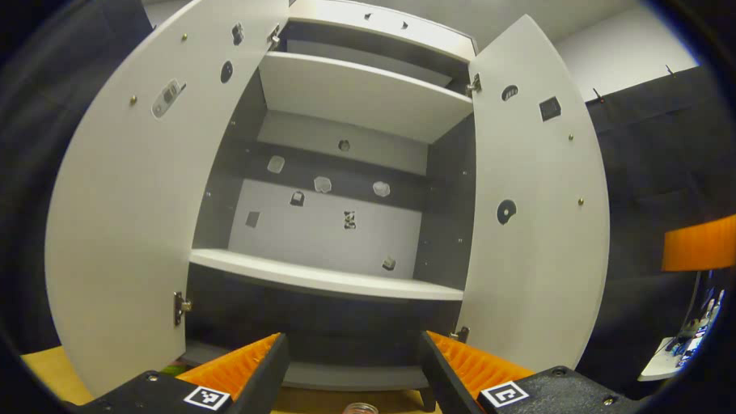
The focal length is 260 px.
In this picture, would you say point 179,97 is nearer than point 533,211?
Yes

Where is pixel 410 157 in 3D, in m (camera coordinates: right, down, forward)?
(0.123, -0.162, 0.726)

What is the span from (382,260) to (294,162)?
0.369 metres

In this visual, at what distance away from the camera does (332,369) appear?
40.0 cm

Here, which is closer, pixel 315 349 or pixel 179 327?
pixel 179 327

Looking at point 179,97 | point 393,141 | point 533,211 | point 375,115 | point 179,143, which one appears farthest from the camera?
point 393,141

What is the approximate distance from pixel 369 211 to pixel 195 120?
1.609 feet

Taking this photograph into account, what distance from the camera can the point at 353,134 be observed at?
0.697 metres

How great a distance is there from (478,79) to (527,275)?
0.466 metres

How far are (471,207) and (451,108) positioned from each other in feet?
0.862

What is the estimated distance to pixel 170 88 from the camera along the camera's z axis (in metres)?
0.178

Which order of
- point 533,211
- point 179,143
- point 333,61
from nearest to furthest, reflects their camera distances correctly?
point 179,143 → point 533,211 → point 333,61

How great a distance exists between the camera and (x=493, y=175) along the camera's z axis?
0.413 meters

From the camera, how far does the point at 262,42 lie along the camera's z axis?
36.5 cm

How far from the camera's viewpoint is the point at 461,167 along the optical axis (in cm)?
54.2

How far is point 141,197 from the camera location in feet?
0.598

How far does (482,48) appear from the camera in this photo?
0.566 metres

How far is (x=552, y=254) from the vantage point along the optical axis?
0.261 metres

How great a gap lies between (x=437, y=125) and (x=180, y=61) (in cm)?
58.9

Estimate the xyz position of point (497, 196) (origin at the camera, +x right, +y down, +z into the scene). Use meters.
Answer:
(0.217, -0.021, 0.393)

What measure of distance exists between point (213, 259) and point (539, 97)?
1.914 feet

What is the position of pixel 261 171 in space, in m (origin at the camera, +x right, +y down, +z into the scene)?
(-0.272, -0.104, 0.618)

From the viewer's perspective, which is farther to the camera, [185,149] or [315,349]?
[315,349]
